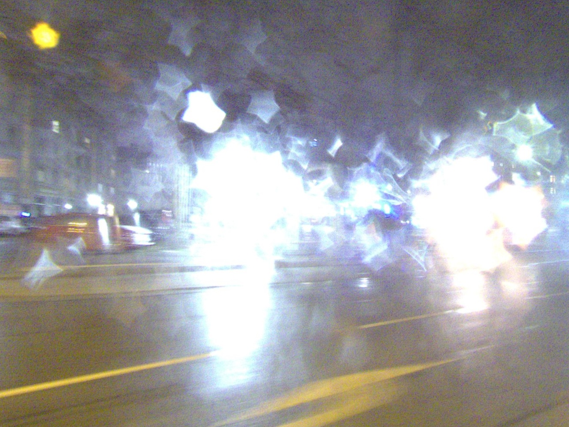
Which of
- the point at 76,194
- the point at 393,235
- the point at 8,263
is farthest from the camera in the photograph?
the point at 76,194

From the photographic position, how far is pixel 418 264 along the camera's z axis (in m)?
13.9

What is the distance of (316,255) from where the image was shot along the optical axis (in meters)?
14.8

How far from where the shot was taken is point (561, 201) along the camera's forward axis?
2982cm

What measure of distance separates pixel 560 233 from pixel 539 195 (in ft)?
12.9

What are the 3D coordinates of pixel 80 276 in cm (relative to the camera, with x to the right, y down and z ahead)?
(-443, 131, 937)

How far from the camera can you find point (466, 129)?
3390 centimetres

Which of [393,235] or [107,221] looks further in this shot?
[393,235]

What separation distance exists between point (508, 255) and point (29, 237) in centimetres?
1786

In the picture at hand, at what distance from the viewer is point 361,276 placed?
1063 centimetres

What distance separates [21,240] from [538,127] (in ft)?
93.3

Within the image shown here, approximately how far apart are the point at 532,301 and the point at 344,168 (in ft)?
45.4

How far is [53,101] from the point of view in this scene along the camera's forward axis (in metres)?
31.2

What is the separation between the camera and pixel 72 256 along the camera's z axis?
11.8 metres

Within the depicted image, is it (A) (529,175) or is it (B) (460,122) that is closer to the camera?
(A) (529,175)

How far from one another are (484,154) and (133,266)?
100 ft

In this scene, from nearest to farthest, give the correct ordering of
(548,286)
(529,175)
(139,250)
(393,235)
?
(548,286) → (139,250) → (393,235) → (529,175)

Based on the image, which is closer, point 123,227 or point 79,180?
point 123,227

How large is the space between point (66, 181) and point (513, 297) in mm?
58245

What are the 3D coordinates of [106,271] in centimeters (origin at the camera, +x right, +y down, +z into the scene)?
(-434, 135, 1051)

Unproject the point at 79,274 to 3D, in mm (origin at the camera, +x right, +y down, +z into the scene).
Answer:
(-4659, 1319, 9786)

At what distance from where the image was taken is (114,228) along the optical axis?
15412mm

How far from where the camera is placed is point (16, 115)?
41.8 meters
